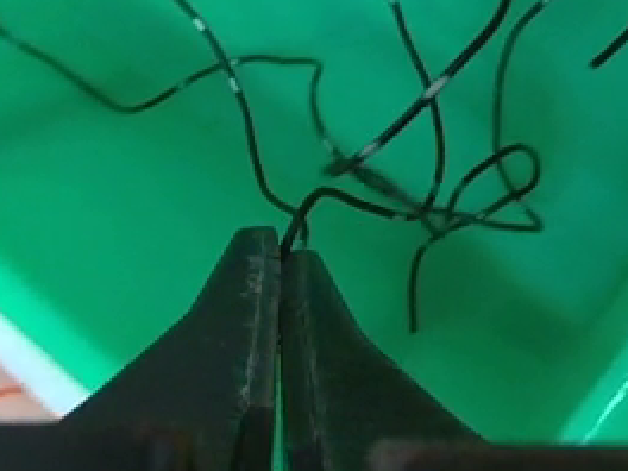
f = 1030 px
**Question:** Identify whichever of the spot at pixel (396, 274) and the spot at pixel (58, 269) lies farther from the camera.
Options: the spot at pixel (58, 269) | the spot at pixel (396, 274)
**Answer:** the spot at pixel (396, 274)

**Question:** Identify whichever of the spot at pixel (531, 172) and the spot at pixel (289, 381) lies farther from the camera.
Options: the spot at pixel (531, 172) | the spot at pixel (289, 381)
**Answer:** the spot at pixel (531, 172)

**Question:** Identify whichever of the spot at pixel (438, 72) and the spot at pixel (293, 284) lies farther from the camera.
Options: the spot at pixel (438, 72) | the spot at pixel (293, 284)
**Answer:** the spot at pixel (438, 72)

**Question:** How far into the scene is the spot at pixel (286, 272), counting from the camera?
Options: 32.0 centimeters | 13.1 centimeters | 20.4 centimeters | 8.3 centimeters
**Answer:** 13.1 centimeters

